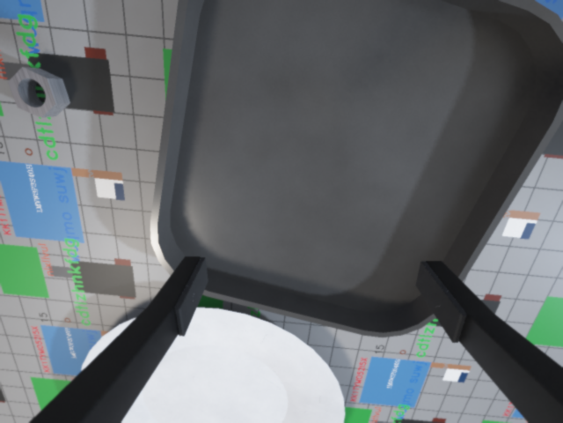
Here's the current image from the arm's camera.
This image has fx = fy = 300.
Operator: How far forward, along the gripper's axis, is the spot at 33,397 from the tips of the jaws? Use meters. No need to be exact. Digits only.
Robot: 0.11
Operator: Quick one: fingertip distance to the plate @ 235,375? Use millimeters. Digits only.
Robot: 219
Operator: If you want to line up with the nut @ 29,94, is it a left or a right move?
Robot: left
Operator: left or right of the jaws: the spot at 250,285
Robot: left
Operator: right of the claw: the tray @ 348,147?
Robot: yes
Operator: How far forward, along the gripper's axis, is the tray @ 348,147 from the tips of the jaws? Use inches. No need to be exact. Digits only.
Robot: 4
